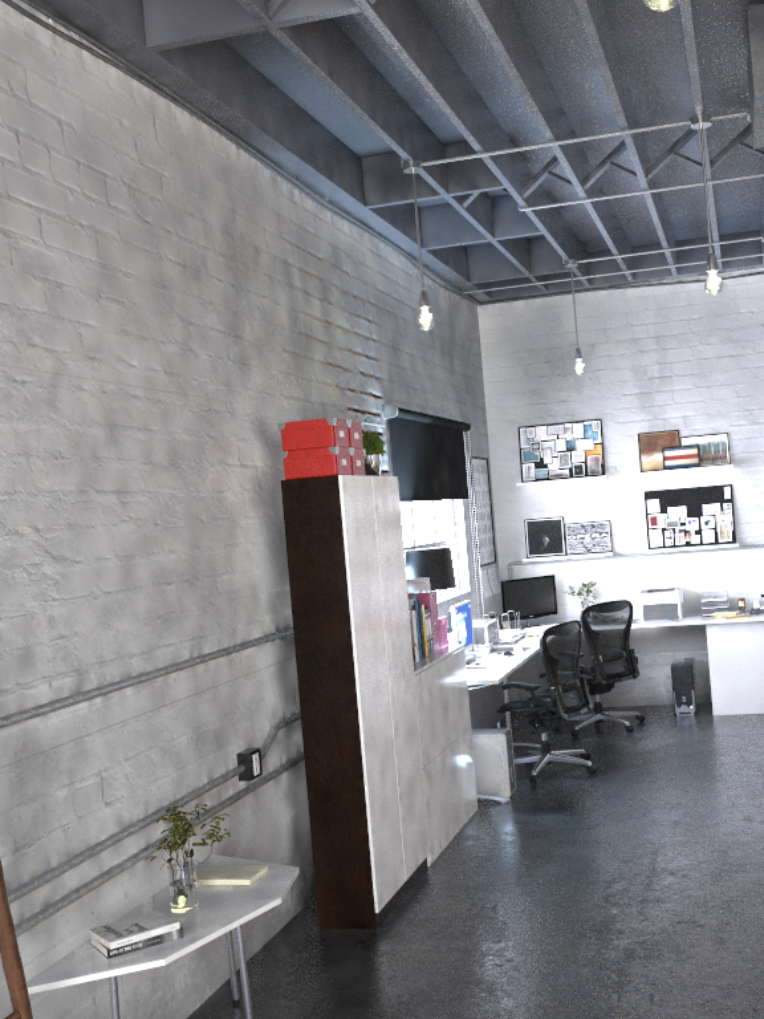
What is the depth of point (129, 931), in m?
3.822
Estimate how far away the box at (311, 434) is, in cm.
538.7
